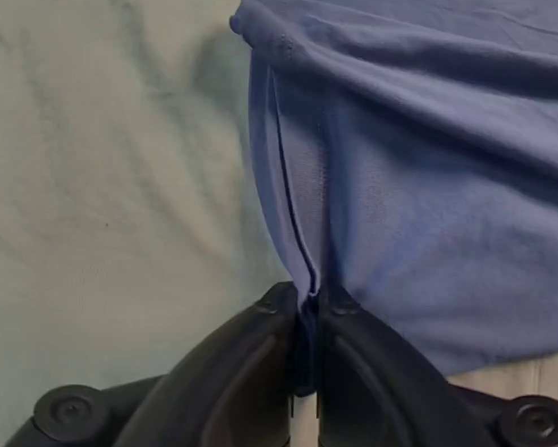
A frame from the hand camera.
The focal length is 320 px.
Operator: Tell me the distance between the camera and the point at (x=363, y=45).
(A) 32.9 centimeters
(B) 22.8 centimeters
(C) 11.0 centimeters
(D) 15.8 centimeters
Robot: (C)
Operator: Tell me the distance between the camera and the point at (x=441, y=349).
(A) 17.4 centimeters
(B) 10.6 centimeters
Robot: (B)
Operator: Tell me the distance between the camera and the point at (x=134, y=15).
(A) 13.7 centimeters
(B) 8.2 centimeters
Robot: (A)
